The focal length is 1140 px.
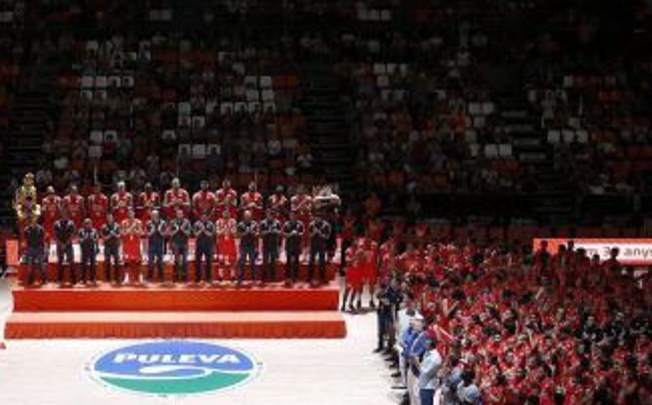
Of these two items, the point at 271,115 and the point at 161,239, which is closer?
the point at 161,239

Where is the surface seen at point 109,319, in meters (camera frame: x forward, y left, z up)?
(19.28, 3.72, -2.02)

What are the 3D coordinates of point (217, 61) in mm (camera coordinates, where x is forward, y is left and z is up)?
(29108, 2766, 3619)

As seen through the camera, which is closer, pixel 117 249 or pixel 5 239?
pixel 117 249

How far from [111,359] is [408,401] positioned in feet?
16.3

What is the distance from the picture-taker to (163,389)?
1683 centimetres

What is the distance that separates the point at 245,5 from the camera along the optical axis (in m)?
31.4

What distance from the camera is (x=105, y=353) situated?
60.4 feet

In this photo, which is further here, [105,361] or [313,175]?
[313,175]

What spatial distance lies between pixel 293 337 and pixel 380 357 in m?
1.76

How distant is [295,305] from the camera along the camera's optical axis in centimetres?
2018

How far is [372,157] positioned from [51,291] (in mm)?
9240

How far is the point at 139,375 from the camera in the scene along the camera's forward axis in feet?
57.0

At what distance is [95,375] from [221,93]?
12120 mm

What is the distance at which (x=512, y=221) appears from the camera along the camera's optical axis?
2520cm

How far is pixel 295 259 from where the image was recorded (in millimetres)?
20467

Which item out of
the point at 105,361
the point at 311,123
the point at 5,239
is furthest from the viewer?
the point at 311,123

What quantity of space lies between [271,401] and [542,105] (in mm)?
14854

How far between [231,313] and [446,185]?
298 inches

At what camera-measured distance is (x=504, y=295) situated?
17.8 meters

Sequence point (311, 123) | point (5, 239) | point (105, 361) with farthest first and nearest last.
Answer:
point (311, 123) → point (5, 239) → point (105, 361)

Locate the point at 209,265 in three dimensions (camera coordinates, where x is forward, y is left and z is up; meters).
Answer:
(20.05, 2.05, -1.12)

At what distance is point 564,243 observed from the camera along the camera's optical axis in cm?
2282
